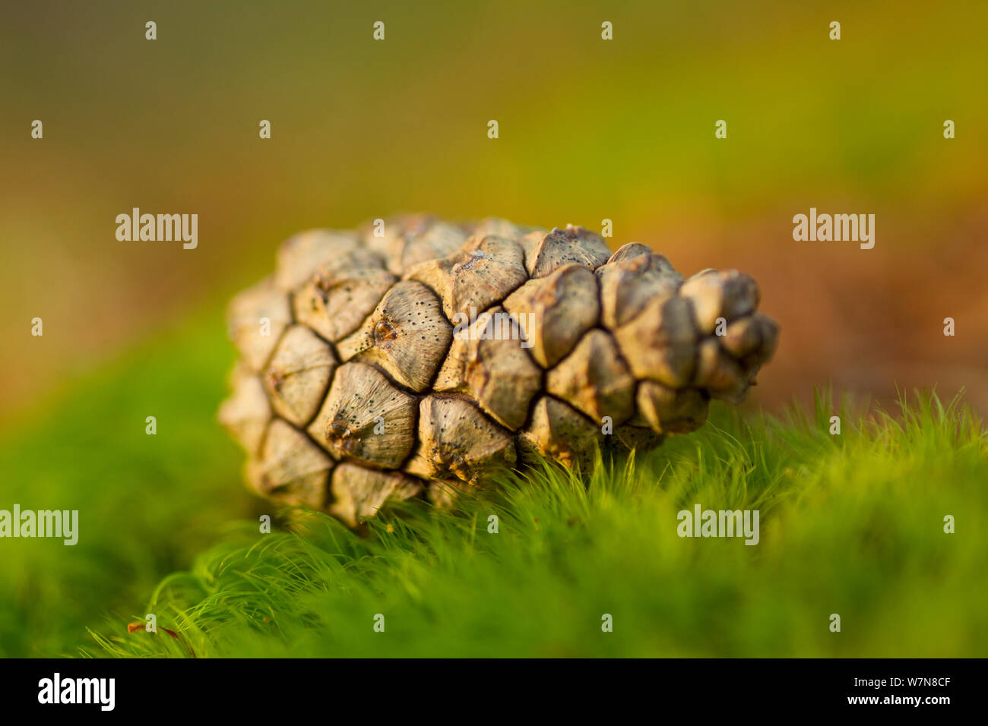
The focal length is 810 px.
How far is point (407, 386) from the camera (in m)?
0.07
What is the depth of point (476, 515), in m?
0.07
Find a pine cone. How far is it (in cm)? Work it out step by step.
Location: (473, 358)
Endpoints: (231, 383), (773, 323)
Size in pixels = √((773 - 231)² + (383 - 323)²) = 545 px
Real size ≈ 4.8 cm
Distance = focal length × real size / size in pixels = 810 × 4.8 / 545 = 7.1 cm
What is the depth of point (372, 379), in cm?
7.3
